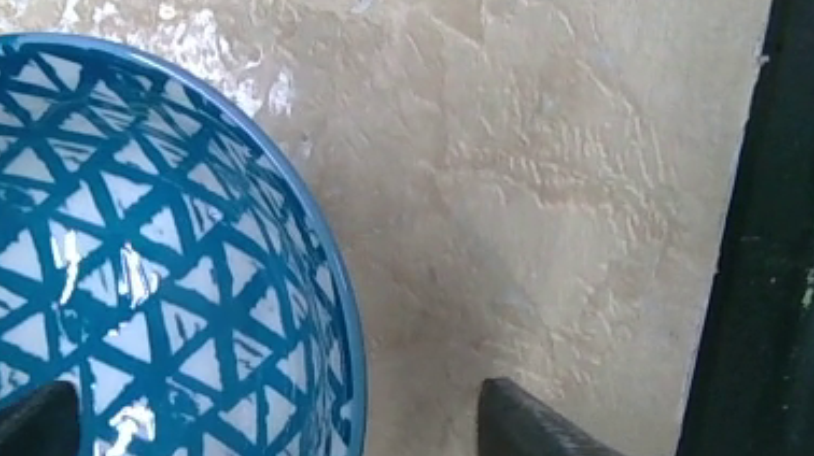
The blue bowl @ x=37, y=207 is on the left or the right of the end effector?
left

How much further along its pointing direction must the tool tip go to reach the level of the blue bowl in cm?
4.6cm

